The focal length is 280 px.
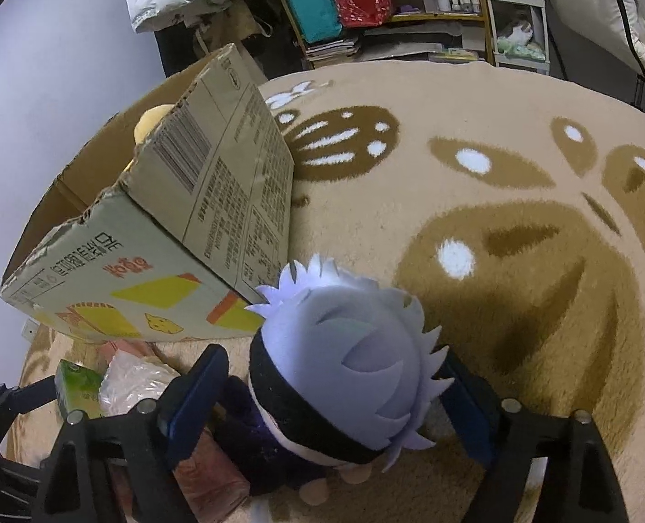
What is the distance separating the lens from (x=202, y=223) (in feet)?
0.301

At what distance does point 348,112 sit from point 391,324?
0.761ft

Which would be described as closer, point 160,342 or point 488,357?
point 488,357

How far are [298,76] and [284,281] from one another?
1.491 ft

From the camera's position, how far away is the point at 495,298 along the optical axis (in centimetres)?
11.4

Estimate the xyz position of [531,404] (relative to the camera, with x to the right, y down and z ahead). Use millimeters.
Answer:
(87, 59, 83)

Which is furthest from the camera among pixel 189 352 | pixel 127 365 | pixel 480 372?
pixel 189 352

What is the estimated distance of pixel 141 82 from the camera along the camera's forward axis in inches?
33.28

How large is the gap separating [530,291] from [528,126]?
6.49 inches

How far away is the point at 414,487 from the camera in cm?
8.3

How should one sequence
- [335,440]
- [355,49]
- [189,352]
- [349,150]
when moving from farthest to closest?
[355,49]
[349,150]
[189,352]
[335,440]

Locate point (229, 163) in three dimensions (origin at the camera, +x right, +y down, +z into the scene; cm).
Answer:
(-4.1, -4.3, 11.5)

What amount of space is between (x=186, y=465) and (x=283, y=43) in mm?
1279

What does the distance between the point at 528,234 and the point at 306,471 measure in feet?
0.515

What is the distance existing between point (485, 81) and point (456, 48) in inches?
30.49

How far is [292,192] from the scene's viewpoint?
0.203 m

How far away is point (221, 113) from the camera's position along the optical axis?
111 mm

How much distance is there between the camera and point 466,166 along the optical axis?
0.165m

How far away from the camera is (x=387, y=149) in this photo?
7.71 inches

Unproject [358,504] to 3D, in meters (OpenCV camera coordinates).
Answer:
(0.015, 0.101, 0.084)

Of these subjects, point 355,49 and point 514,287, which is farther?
point 355,49

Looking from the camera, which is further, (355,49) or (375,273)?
(355,49)

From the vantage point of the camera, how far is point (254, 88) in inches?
6.15
